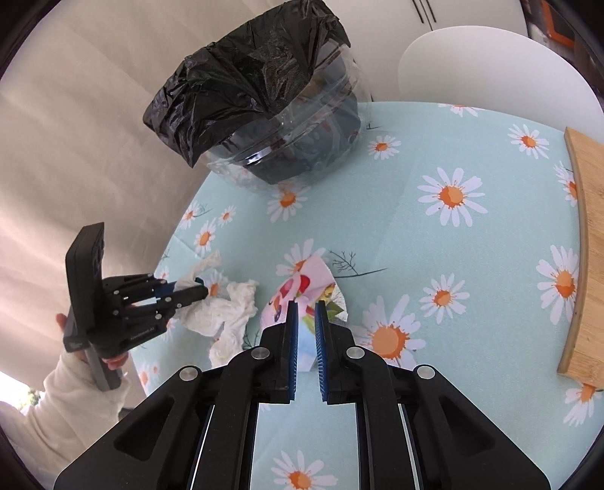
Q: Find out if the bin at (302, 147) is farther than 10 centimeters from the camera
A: yes
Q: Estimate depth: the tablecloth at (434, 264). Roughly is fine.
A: around 16 centimeters
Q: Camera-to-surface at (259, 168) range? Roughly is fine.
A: around 22 centimeters
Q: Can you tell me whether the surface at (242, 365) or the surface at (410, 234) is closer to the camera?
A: the surface at (242, 365)
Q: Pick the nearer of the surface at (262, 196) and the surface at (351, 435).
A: the surface at (351, 435)
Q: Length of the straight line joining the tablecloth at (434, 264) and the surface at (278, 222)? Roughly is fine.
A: around 18 centimeters
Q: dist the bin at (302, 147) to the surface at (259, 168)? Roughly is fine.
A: around 5 centimeters
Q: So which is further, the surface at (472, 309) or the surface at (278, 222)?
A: the surface at (278, 222)
